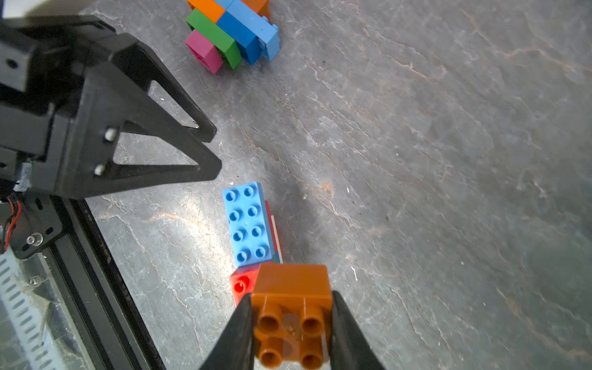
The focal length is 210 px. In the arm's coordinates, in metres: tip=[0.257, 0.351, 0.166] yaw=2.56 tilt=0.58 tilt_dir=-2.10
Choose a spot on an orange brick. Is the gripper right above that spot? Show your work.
Orange brick: pixel (290, 296)
Spot straight below the gripper: (291, 302)
Gap right in the image ≈ 0.000 m
Gap up in the image ≈ 0.009 m
Image right, in the arm's axes = (cos(yaw), sin(yaw)) = (cos(2.56), sin(2.56)) = (-0.836, 0.549)
Image up, in the arm's axes = (-sin(yaw), cos(yaw)) = (-0.549, -0.836)
Move = gap right · image right + gap up · image up = 0.000 · (-0.836, 0.549) + 0.009 · (-0.549, -0.836) = (-0.005, -0.008) m
New position = tip + move = (0.257, 0.351) + (-0.005, -0.008) = (0.252, 0.343) m
Distance to move = √((-0.005)² + (-0.008)²) = 0.009 m
Lined up (within 0.02 m)? 0.009 < 0.02, so yes
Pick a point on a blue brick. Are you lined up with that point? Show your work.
Blue brick: pixel (249, 226)
Spot straight below the gripper: (291, 302)
Gap right in the image ≈ -0.038 m
Gap up in the image ≈ 0.025 m
Image right, in the arm's axes = (cos(yaw), sin(yaw)) = (cos(2.56), sin(2.56)) = (-0.836, 0.549)
Image up, in the arm's axes = (-sin(yaw), cos(yaw)) = (-0.549, -0.836)
Move = gap right · image right + gap up · image up = -0.038 · (-0.836, 0.549) + 0.025 · (-0.549, -0.836) = (0.018, -0.042) m
New position = tip + move = (0.257, 0.351) + (0.018, -0.042) = (0.275, 0.309) m
Distance to move = √(0.018² + (-0.042)²) = 0.046 m
Lined up (within 0.02 m)? 0.046 ≥ 0.02, so no
